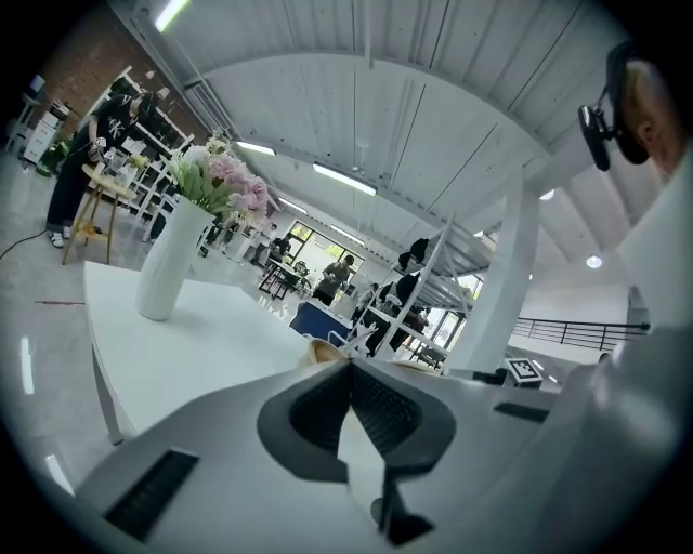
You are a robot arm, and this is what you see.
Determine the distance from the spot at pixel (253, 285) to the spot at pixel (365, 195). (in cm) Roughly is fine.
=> 312 centimetres
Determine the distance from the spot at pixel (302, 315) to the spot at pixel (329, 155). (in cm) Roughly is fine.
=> 272 centimetres
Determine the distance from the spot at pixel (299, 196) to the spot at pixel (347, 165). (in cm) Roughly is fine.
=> 225 centimetres
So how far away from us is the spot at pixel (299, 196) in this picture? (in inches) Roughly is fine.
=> 169 inches
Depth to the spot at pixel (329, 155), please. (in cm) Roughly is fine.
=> 249 centimetres
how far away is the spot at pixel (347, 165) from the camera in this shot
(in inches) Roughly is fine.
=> 100 inches
